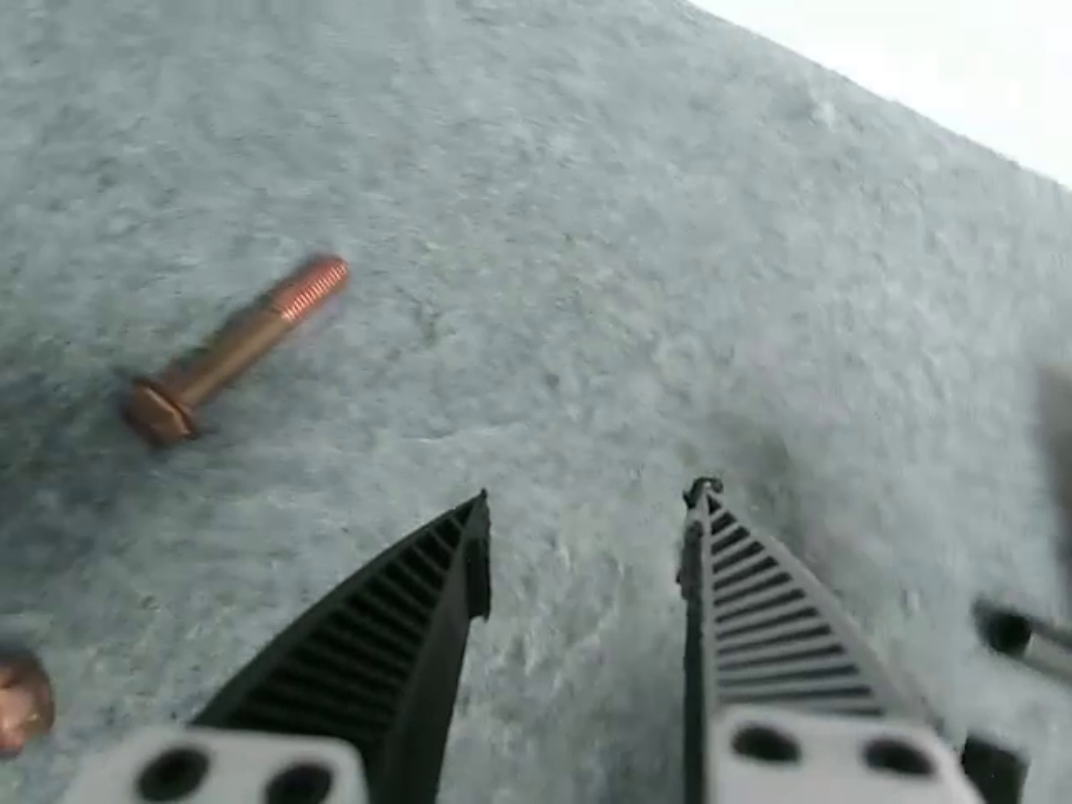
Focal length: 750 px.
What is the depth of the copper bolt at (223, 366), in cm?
21.1
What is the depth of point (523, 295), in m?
0.26
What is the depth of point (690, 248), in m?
0.29
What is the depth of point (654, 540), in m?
0.24
